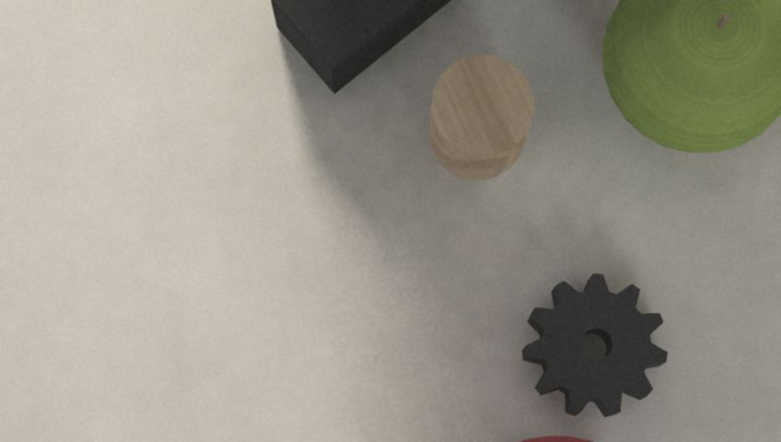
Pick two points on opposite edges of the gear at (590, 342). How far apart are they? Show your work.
Actual span ≈ 5.0 cm
Edge pixels: (553, 306), (645, 397)
Span in the image = √((645 − 553)² + (397 − 306)²) = 129 px
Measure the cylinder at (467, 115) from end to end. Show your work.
Actual span ≈ 3.9 cm
Edge pixels: (430, 112), (531, 122)
Span in the image = √((531 − 430)² + (122 − 112)²) = 101 px
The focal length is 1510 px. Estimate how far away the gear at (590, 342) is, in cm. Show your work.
Depth = focal length × actual span ÷ span in the image = 1510 × 5.0 ÷ 129 = 58.5 cm
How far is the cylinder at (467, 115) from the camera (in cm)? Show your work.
Depth = focal length × actual span ÷ span in the image = 1510 × 3.9 ÷ 101 = 58.3 cm
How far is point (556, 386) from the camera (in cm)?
58.6
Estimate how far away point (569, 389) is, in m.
0.586
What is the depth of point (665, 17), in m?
0.564
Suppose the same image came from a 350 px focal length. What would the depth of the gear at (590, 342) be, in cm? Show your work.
Depth = focal length × actual span ÷ span in the image = 350 × 5.0 ÷ 129 = 13.6 cm
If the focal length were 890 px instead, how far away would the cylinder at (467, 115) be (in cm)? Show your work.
Depth = focal length × actual span ÷ span in the image = 890 × 3.9 ÷ 101 = 34.4 cm
